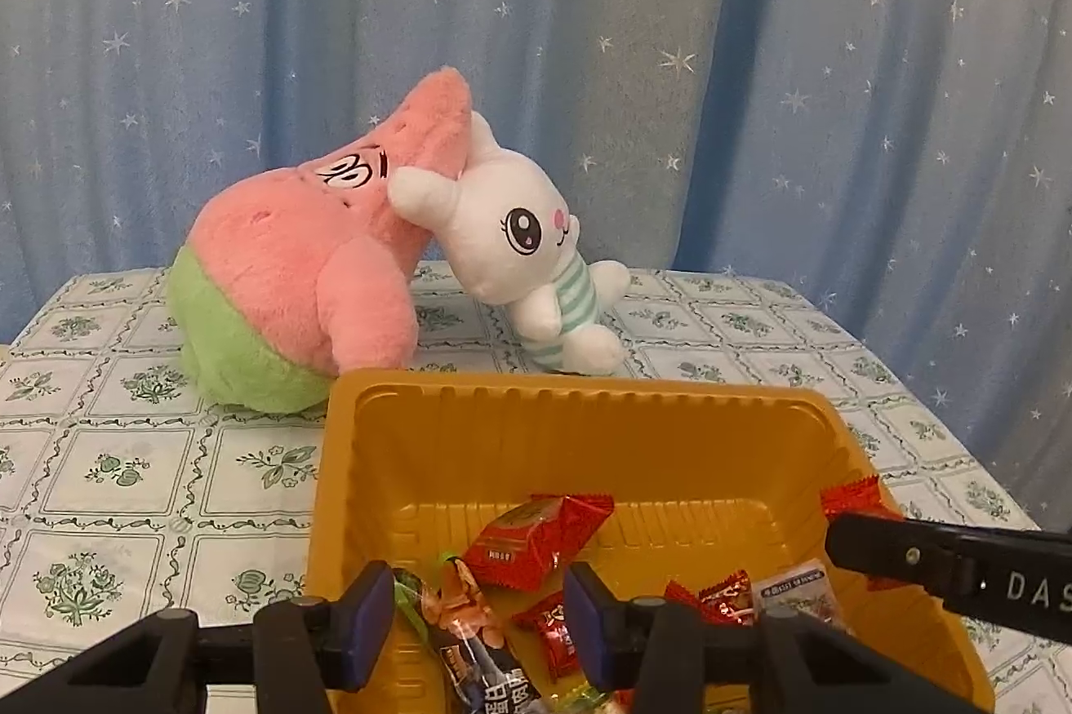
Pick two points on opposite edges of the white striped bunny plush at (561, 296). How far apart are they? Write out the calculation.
Real size ≈ 15.7 cm
Edge pixels: (458, 178), (620, 363)
Apparent size = √((620 - 458)² + (363 - 178)²) = 246 px
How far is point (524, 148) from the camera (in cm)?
62.8
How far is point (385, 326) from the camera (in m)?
0.293
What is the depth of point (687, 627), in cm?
8.8
